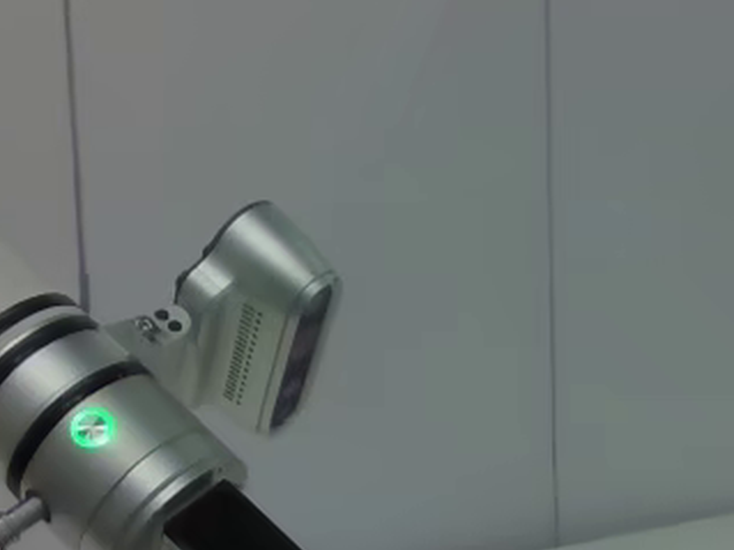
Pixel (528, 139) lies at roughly 109.7 cm from the camera.
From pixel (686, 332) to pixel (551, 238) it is 16.8 cm.
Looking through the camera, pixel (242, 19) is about 97.6 cm away.
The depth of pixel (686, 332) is 118.5 cm.
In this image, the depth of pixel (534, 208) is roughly 110.1 cm.
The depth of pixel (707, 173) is 119.2 cm.
